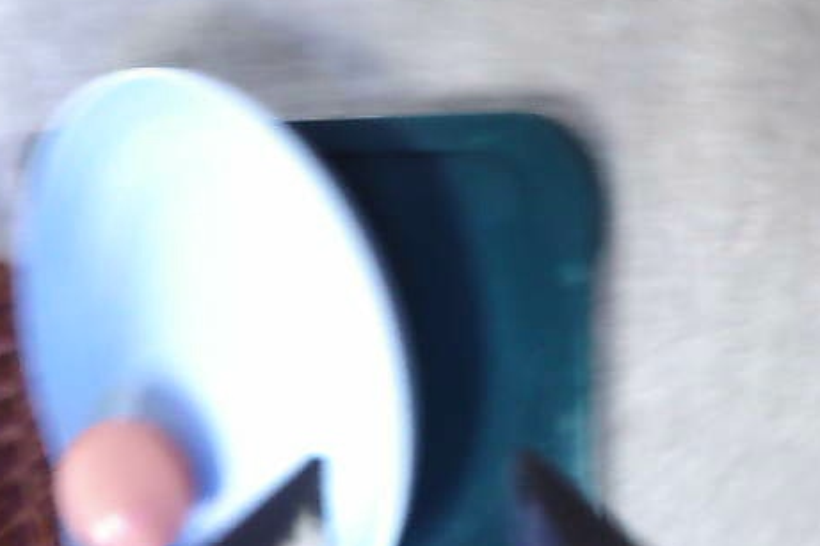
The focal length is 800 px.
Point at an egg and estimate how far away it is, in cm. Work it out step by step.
Position in the image: (123, 477)
Edges: (74, 439), (174, 538)
Apparent size = √((174 - 74)² + (538 - 439)²) = 141 px
Actual size ≈ 5.1 cm
Distance = focal length · actual size / apparent size = 800 · 5.1 / 141 = 28.9 cm
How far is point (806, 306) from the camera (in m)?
0.175
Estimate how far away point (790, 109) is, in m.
0.170
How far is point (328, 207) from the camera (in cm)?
21.1
